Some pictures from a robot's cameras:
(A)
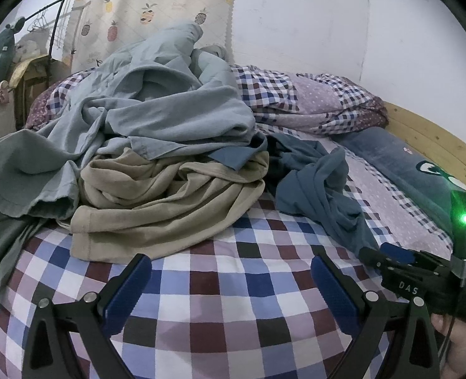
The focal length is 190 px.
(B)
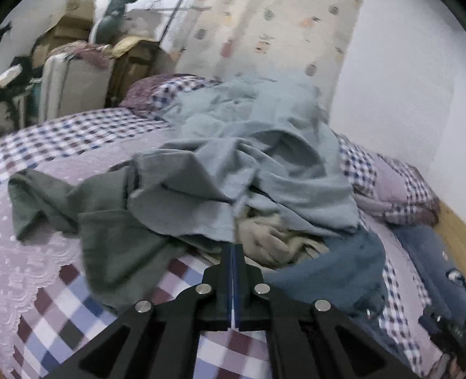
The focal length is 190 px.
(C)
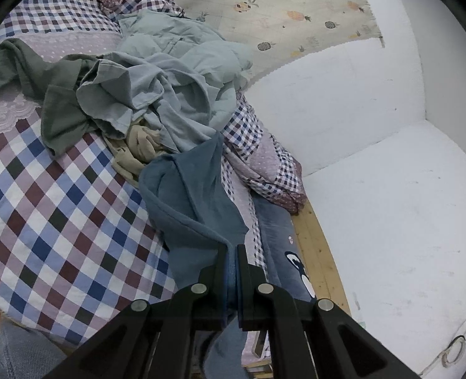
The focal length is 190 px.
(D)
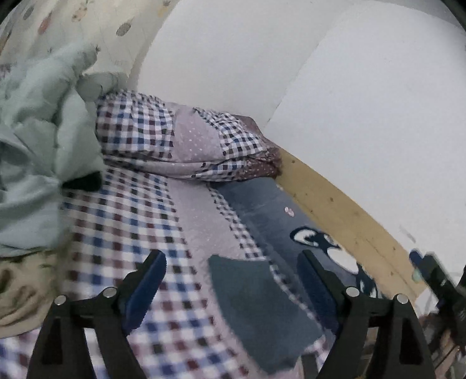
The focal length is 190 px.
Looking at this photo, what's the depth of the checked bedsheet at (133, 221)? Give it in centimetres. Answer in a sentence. The checked bedsheet at (133, 221) has a depth from the camera of 46.9 centimetres.
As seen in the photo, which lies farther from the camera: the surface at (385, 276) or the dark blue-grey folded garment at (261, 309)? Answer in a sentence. When the surface at (385, 276) and the dark blue-grey folded garment at (261, 309) are compared by camera distance, the farther is the surface at (385, 276).
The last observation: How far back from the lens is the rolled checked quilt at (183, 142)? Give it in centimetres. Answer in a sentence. The camera's distance to the rolled checked quilt at (183, 142) comes out to 76.5 centimetres.
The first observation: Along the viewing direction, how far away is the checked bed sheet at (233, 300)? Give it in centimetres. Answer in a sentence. In camera coordinates, the checked bed sheet at (233, 300) has a depth of 13.7 centimetres.
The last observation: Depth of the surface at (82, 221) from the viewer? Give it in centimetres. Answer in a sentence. In camera coordinates, the surface at (82, 221) has a depth of 34.6 centimetres.
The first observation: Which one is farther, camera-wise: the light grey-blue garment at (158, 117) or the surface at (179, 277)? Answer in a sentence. Checking the light grey-blue garment at (158, 117) against the surface at (179, 277), the farther from the camera turns out to be the light grey-blue garment at (158, 117).
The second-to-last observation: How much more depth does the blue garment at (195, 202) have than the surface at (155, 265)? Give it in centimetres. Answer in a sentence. Taking the surface at (155, 265) as the reference, the blue garment at (195, 202) is farther away by 16.5 centimetres.
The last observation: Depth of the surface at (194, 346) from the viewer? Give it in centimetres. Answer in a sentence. The distance from the camera to the surface at (194, 346) is 27.5 centimetres.
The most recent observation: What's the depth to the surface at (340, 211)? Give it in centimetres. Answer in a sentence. Along the camera's viewing axis, the surface at (340, 211) is 86.3 centimetres out.
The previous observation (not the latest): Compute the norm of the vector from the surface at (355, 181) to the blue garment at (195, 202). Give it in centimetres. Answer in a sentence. The distance of the surface at (355, 181) from the blue garment at (195, 202) is about 155.0 centimetres.
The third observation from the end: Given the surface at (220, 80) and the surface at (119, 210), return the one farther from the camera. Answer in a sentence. From the camera's viewpoint, the farther of the surface at (220, 80) and the surface at (119, 210) is the surface at (220, 80).
